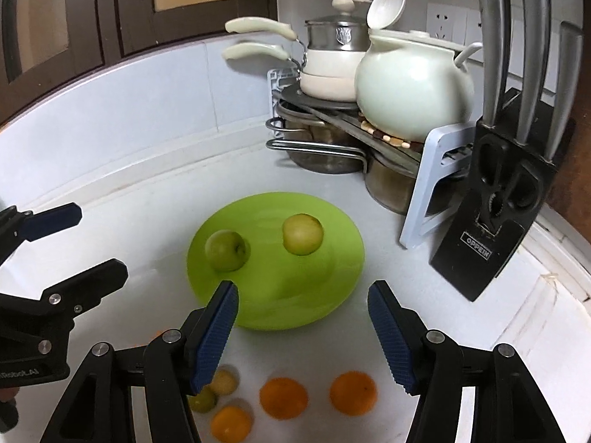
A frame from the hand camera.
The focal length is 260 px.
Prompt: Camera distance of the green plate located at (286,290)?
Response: 28.5 cm

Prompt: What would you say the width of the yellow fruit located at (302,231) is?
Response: 4.8 cm

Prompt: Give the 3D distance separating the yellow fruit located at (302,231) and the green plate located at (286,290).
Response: 7.0 cm

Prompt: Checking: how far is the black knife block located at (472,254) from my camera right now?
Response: 24.7 cm

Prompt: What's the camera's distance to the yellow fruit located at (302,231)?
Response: 30.1 cm

